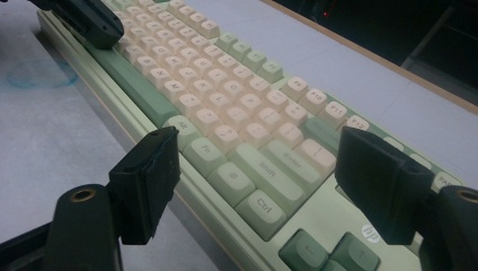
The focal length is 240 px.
> Of the right or left border of the picture, which does the spacebar sit nearer to?
left
> Which direction should the Ctrl key seen at column 259, row 211 be nudged, left or right, to bring it sideways toward the spacebar in the picture?
left
> If the photo is cropped starting at the lower edge, would the spacebar be removed before the Ctrl key seen at column 259, row 211?
no
